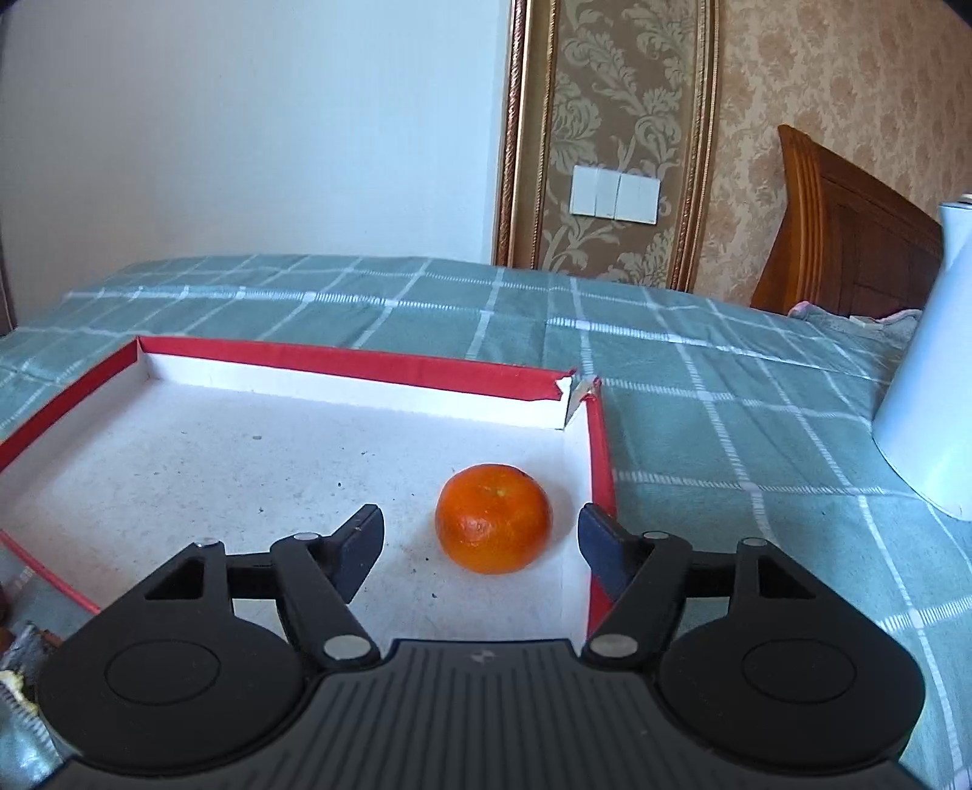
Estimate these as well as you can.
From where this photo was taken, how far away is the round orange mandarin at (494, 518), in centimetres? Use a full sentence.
The estimated depth of the round orange mandarin at (494, 518) from the camera is 16.1 centimetres.
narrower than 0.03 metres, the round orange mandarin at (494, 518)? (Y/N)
N
